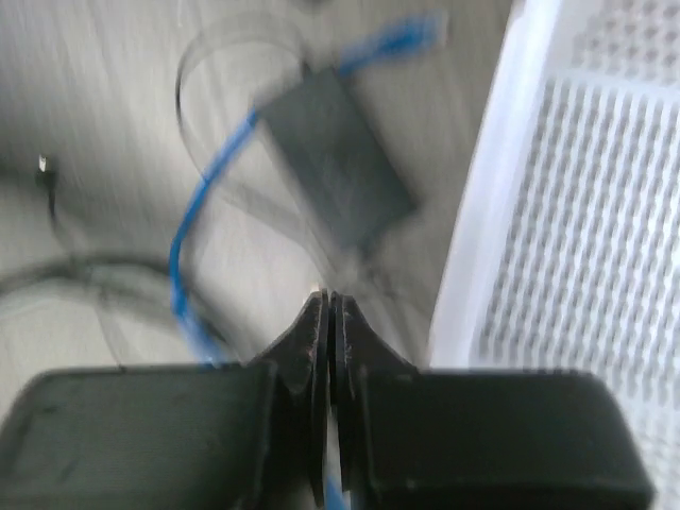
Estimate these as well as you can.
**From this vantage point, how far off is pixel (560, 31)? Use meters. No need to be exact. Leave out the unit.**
0.24

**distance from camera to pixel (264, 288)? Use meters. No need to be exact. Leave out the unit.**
0.27

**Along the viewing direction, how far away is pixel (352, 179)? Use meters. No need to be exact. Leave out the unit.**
0.24

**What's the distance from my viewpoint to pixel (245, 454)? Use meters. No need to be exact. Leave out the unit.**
0.03

